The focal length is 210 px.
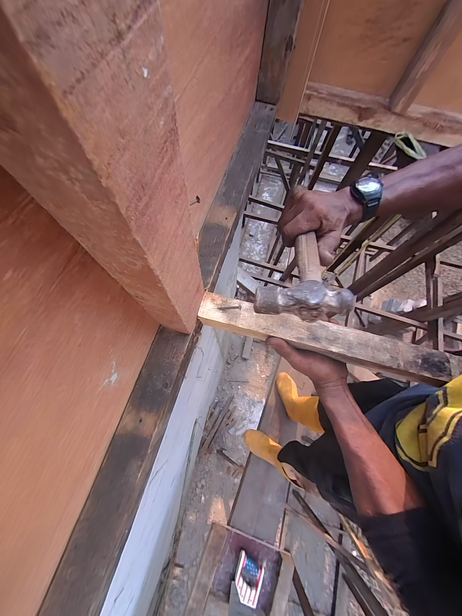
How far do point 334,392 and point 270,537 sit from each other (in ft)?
3.838

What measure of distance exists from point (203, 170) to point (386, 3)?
0.518 metres

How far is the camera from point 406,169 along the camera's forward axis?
30.1 cm

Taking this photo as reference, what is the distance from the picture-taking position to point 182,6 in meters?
0.153

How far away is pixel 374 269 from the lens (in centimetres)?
124.8

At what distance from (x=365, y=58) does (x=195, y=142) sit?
54.5cm

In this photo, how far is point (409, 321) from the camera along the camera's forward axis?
4.907 ft

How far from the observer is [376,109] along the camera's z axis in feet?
1.597

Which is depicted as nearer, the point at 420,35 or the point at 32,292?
the point at 32,292

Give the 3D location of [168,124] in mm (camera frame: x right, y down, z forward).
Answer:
(-30, -90, 102)

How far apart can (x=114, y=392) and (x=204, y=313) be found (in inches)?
5.65

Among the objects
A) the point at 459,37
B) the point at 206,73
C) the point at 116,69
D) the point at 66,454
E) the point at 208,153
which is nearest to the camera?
the point at 116,69

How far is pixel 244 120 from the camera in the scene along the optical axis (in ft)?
1.435

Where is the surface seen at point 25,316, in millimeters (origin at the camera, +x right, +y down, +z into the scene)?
(-106, 4, 108)

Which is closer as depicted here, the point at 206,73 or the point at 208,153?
the point at 206,73

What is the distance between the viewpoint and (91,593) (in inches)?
8.24

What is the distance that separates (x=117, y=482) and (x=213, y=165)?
1.456ft

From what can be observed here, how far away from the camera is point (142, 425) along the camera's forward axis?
0.258 m

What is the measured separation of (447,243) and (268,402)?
5.356 ft

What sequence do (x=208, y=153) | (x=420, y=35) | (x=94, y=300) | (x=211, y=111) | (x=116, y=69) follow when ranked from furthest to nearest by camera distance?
1. (x=420, y=35)
2. (x=208, y=153)
3. (x=211, y=111)
4. (x=94, y=300)
5. (x=116, y=69)

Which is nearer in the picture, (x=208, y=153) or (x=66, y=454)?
(x=66, y=454)

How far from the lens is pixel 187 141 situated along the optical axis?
0.218 meters

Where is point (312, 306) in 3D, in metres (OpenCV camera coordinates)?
(0.080, -0.002, 0.204)
